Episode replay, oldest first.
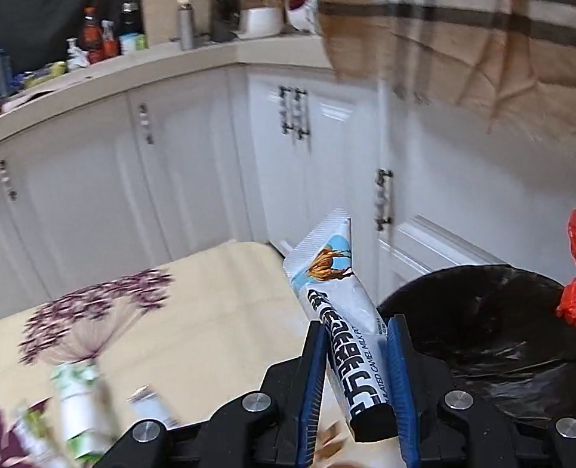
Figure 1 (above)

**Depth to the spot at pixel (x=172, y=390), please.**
around 0.221 metres

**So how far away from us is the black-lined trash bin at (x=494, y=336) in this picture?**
around 0.399 metres

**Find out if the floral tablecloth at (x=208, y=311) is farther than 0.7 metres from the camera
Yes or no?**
no

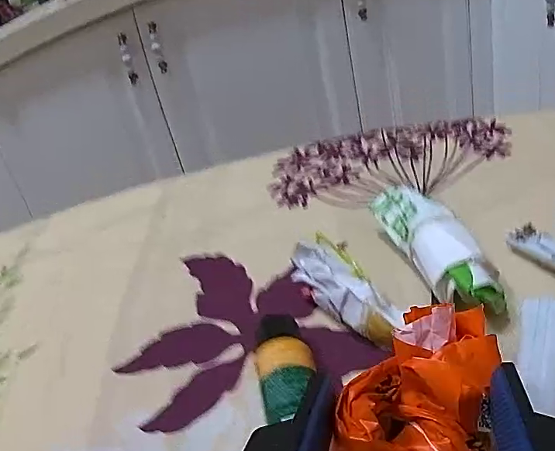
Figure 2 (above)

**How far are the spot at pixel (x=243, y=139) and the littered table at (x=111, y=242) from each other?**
around 0.810 metres

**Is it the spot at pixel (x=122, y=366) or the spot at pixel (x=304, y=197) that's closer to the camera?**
the spot at pixel (x=122, y=366)

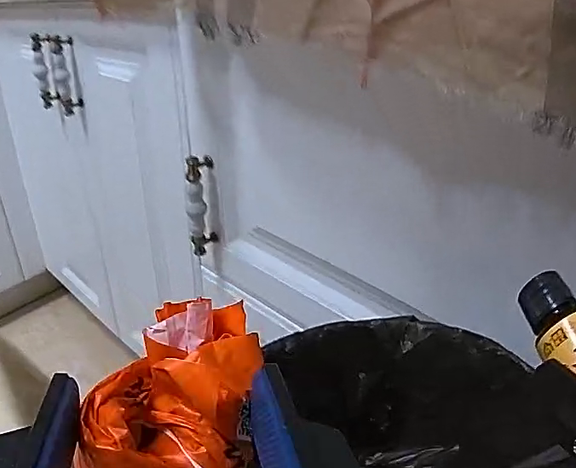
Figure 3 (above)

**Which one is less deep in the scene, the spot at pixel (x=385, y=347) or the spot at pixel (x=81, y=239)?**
the spot at pixel (x=385, y=347)

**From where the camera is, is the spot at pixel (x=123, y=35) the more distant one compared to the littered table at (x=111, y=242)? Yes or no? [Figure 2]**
yes

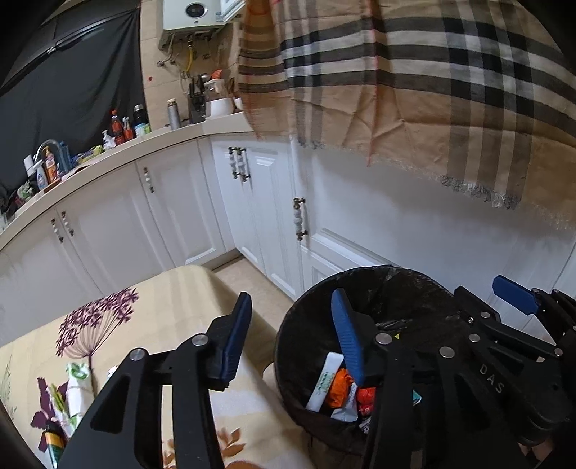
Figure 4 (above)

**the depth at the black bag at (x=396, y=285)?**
around 0.324 metres

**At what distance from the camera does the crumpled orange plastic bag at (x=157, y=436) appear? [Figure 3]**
around 0.104 metres

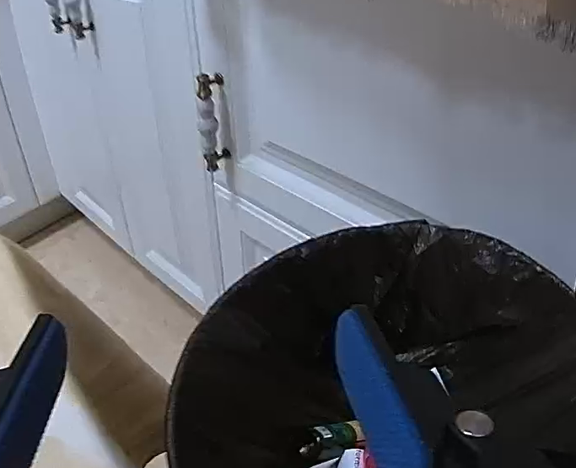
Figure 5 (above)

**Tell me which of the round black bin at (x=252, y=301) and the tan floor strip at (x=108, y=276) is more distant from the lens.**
the tan floor strip

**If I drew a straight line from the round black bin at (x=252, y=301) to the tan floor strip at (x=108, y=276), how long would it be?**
around 0.807 metres

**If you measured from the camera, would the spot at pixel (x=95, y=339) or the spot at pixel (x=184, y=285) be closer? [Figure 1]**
the spot at pixel (x=95, y=339)

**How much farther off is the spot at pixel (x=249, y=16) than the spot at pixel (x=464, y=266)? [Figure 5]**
around 0.095 metres

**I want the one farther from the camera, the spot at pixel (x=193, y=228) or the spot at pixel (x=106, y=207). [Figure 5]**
the spot at pixel (x=106, y=207)

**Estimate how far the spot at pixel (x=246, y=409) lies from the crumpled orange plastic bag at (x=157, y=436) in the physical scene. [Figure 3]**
around 0.022 metres

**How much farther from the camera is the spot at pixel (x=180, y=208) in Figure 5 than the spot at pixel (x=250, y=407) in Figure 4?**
0.614 metres

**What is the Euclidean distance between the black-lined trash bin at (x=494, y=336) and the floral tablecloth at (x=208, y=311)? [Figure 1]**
around 0.351 metres

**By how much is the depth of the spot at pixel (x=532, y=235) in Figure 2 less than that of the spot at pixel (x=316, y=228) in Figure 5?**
0.334 metres

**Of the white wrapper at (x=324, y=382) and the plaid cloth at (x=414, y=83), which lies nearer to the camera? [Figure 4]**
the plaid cloth

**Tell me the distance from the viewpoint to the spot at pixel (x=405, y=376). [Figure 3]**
around 0.363 metres

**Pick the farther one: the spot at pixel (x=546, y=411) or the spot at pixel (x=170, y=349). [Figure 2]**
the spot at pixel (x=170, y=349)

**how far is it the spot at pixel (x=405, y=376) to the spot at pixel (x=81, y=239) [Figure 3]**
around 0.707 metres

